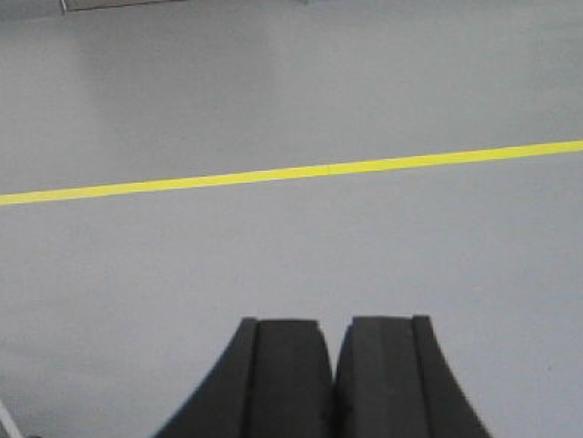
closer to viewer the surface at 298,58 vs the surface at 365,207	The surface at 365,207
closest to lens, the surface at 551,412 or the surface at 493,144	The surface at 551,412
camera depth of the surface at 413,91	2.26 meters
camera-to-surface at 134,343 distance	1.49 meters
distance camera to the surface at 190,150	2.15 meters
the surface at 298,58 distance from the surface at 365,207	1.03 meters
